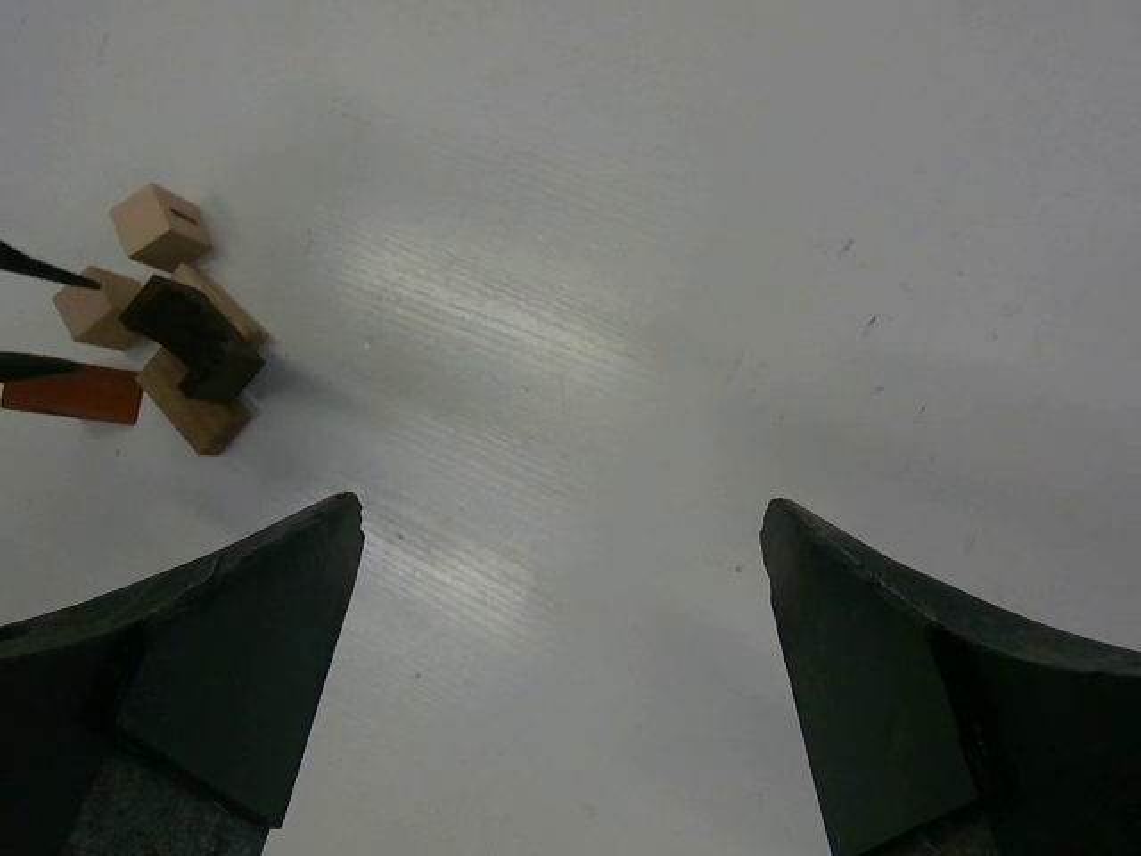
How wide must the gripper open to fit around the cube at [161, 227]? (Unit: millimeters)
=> 43 mm
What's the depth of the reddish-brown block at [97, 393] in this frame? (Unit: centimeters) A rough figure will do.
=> 37 cm
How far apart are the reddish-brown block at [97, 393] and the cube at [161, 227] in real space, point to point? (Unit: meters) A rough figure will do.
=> 0.10 m
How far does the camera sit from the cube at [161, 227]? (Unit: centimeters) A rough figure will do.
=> 35 cm
